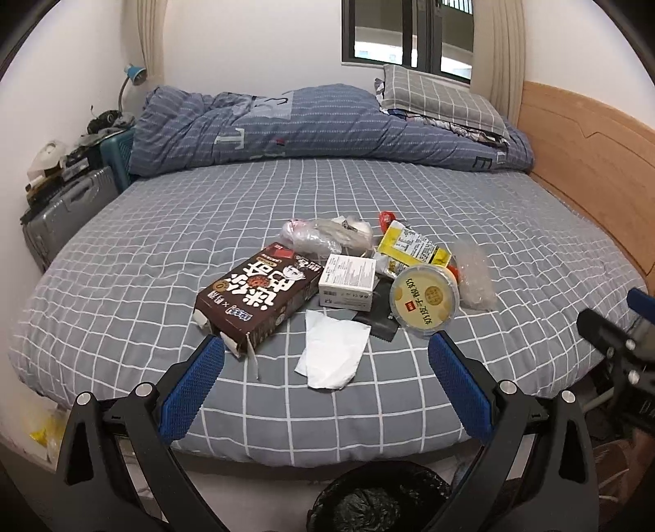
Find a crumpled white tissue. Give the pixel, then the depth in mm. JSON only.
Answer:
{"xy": [333, 354], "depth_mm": 269}

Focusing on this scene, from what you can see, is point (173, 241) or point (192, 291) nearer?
point (192, 291)

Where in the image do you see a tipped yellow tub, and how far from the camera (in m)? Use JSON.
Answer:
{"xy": [423, 300], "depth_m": 0.280}

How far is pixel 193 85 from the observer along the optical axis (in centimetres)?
92.7

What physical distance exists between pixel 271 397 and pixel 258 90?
1328mm

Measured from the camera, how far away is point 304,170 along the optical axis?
82.6cm

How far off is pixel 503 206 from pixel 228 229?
814 mm

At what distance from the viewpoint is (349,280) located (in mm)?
322

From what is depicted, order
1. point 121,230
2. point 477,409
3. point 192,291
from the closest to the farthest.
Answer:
point 477,409
point 192,291
point 121,230

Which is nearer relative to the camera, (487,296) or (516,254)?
(487,296)

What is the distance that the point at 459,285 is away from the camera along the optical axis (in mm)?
321

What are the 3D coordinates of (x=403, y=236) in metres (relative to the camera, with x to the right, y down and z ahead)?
(0.121, -0.050, 0.370)

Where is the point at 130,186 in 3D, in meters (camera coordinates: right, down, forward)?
(-0.822, -0.348, 0.788)

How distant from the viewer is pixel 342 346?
27.7 cm

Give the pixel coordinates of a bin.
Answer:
[376,497]

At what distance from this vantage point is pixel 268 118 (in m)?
0.82

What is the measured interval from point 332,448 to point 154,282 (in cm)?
36.6

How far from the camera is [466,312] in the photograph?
1.036 feet

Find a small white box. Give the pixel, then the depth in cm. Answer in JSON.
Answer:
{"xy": [348, 280], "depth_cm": 32.2}

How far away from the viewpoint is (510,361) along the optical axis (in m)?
0.25

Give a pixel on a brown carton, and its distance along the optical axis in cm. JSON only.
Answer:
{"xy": [256, 292], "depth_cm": 28.9}

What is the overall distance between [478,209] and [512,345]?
1.554 ft
